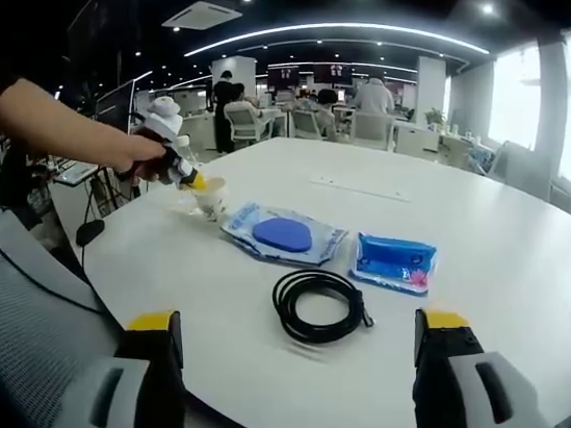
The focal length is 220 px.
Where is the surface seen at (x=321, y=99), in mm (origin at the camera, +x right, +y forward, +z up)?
(398, 2232, 1303)

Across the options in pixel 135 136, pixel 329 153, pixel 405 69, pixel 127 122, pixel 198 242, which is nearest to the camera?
pixel 135 136

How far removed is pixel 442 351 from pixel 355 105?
291.3cm

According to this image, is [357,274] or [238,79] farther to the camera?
[238,79]

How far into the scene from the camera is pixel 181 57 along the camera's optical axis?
444.6 centimetres

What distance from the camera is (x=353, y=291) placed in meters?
0.263

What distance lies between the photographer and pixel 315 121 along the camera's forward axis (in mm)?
2289

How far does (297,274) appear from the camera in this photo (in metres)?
0.320

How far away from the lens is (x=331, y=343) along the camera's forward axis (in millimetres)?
216

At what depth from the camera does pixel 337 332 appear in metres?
0.214

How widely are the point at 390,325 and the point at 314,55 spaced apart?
6411 mm

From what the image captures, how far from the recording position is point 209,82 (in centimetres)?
502.3

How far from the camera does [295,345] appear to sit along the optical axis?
0.711ft

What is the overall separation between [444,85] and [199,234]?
19.768 feet

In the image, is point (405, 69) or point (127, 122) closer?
point (127, 122)

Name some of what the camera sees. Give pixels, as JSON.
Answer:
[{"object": "cable", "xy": [319, 303]}]

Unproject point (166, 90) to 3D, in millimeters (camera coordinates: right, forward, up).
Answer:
(-3339, 4762, 3448)

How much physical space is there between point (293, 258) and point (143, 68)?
678.4cm
